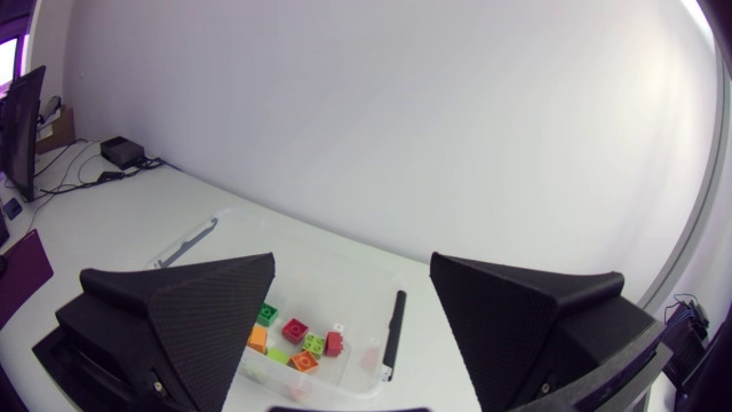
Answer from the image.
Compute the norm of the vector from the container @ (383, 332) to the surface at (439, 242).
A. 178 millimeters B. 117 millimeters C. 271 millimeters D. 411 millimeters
D

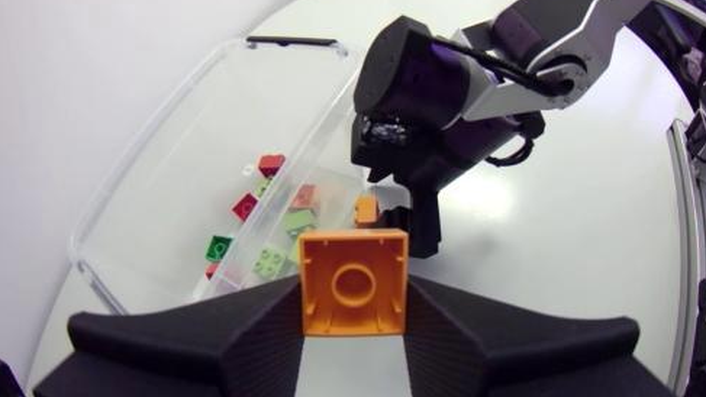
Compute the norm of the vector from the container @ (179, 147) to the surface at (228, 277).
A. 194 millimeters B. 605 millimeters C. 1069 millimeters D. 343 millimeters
A

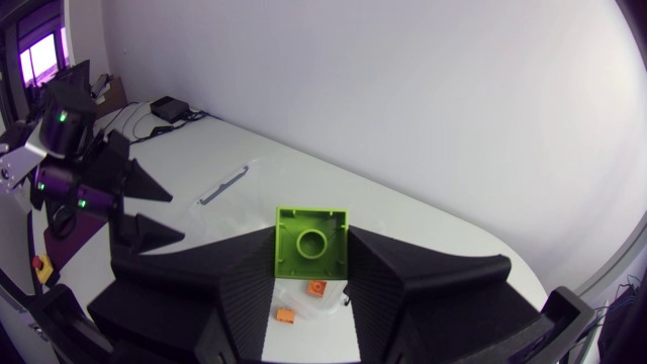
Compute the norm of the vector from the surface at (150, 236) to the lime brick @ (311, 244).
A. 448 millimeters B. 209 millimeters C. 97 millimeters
B

